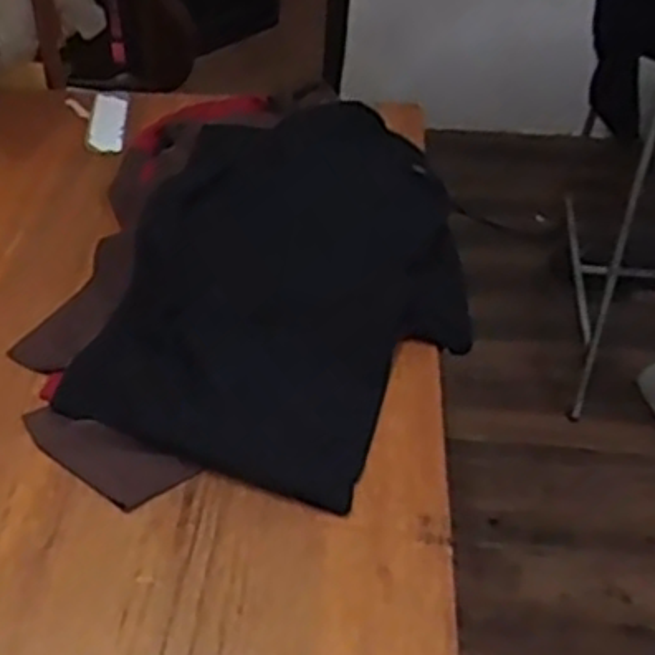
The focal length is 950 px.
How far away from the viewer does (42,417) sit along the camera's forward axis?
3.316 feet

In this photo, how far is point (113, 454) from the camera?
990 millimetres

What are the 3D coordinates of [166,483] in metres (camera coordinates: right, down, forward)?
(-0.168, 0.162, 0.970)

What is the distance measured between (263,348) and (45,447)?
0.867 ft

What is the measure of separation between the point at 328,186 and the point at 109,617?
60.3 centimetres

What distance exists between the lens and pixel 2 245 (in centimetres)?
121.1

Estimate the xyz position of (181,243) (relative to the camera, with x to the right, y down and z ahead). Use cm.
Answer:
(-16.4, -9.2, 105.6)

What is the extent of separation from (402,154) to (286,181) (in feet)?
0.67

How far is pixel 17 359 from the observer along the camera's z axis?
1.07 m

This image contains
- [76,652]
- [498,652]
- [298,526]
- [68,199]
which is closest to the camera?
[76,652]

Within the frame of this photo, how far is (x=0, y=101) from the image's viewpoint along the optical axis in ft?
4.71

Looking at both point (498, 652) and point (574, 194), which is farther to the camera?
point (574, 194)

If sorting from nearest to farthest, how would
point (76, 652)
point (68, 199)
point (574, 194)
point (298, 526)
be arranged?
point (76, 652), point (298, 526), point (68, 199), point (574, 194)

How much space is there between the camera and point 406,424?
1.05 meters

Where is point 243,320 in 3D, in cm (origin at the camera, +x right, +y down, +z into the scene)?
(-9.5, -0.8, 107.1)

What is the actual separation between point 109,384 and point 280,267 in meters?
0.25

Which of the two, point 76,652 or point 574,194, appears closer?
point 76,652

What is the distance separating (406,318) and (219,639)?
1.505 ft

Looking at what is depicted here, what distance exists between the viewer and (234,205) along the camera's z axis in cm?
110.8

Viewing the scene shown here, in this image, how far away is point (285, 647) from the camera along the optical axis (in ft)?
2.78

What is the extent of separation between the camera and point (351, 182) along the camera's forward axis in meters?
1.24

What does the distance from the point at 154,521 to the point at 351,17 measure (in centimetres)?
199.2
